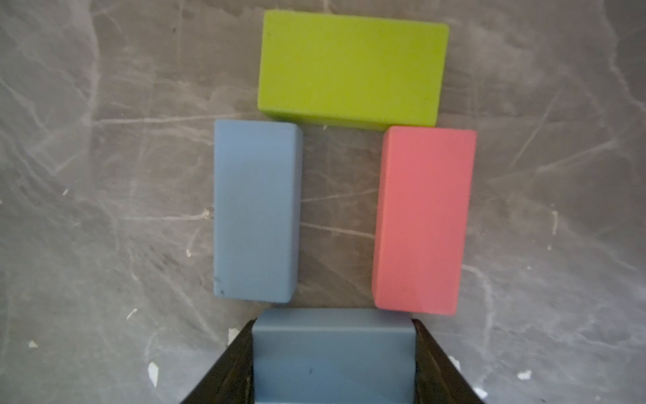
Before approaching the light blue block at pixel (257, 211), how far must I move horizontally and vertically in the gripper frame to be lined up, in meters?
0.025 m to the left, 0.051 m up
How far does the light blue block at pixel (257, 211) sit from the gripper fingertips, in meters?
0.057 m
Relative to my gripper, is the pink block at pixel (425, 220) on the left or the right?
right
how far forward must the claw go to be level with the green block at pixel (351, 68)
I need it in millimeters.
19 mm
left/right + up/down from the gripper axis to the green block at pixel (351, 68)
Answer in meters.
0.006 m to the right, 0.091 m up
